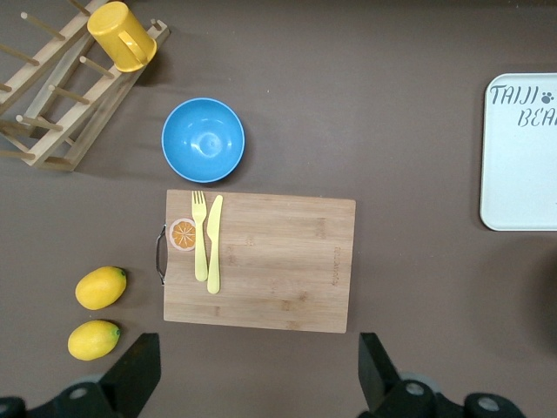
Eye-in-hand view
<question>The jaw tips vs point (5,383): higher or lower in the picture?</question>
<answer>higher</answer>
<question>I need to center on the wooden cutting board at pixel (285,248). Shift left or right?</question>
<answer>right</answer>
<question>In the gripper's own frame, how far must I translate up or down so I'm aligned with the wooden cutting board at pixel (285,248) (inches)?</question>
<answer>down: 1.5 inches</answer>
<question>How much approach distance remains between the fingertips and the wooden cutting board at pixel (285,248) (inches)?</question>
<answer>about 16.6 inches</answer>
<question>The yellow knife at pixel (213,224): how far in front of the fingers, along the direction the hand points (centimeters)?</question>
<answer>about 42.1 centimeters</answer>
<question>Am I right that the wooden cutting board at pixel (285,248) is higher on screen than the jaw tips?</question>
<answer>yes</answer>
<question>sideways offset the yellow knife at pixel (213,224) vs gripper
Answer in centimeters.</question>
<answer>left: 10.7 centimeters</answer>
